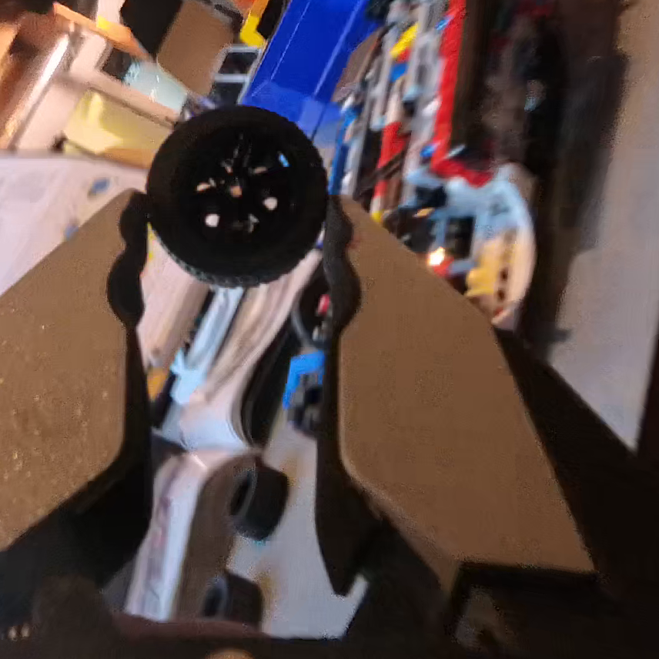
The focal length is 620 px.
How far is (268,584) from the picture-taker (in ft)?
1.182

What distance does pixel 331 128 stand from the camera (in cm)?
73.5

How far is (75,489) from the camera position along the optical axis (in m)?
0.068

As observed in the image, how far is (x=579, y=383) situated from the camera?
0.220 meters

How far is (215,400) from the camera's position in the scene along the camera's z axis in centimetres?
50.5

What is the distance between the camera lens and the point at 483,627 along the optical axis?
6.6 cm

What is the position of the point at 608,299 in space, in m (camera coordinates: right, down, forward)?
(0.089, -0.012, 0.223)

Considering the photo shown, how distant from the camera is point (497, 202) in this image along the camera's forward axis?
260 millimetres

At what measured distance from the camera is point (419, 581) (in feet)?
0.231

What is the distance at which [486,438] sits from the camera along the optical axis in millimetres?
82
